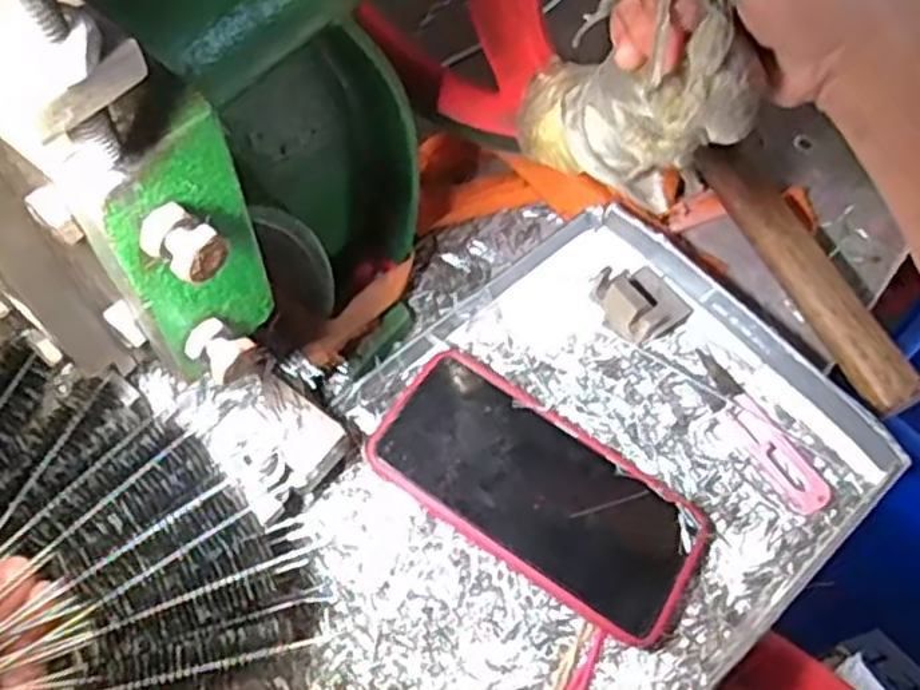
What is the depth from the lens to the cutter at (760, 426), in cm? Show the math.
Opposite edges: (697, 351), (831, 500)
Actual size parallel to the image plane ≈ 10.6 cm
Apparent size = √((831 - 697)² + (500 - 351)²) = 200 px
Focal length ≈ 860 px
Distance = focal length · actual size / apparent size = 860 · 10.6 / 200 = 45.6 cm
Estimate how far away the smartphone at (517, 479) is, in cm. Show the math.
Opposite edges: (395, 401), (682, 597)
Actual size parallel to the image plane ≈ 16.9 cm
Apparent size = √((682 - 395)² + (597 - 401)²) = 348 px
Distance = focal length · actual size / apparent size = 860 · 16.9 / 348 = 41.8 cm
